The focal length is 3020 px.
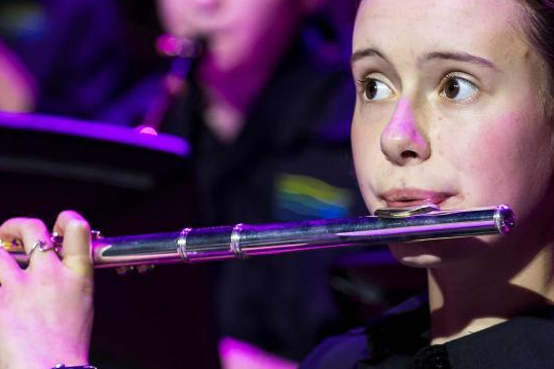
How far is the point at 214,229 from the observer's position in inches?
122

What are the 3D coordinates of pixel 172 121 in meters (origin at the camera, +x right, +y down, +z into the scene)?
(-0.21, -0.12, 5.98)

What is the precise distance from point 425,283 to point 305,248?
3.03 feet

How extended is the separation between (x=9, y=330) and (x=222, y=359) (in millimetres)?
1529

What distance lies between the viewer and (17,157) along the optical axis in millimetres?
4247

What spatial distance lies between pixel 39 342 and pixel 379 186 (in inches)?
14.9

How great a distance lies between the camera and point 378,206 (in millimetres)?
3061

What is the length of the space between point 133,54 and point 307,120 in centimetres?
312

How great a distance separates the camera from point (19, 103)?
23.3 feet

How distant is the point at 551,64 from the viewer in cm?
302

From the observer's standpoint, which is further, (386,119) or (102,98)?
(102,98)

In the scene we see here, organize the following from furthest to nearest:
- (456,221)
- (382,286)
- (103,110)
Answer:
(103,110) > (382,286) > (456,221)

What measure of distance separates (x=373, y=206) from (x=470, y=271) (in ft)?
0.42

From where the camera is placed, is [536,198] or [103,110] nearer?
[536,198]

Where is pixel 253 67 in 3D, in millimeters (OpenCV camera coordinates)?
(-48, -238, 6139)

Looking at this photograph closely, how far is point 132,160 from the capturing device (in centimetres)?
414

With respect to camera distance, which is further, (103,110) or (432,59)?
(103,110)

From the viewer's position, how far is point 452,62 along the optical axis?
2972 millimetres

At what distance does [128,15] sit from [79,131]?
504cm

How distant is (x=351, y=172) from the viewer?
5072 mm

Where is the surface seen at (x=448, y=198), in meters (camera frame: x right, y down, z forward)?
(0.17, 0.01, 2.97)

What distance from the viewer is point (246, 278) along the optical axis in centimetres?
574

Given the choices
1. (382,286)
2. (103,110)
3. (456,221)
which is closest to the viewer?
(456,221)
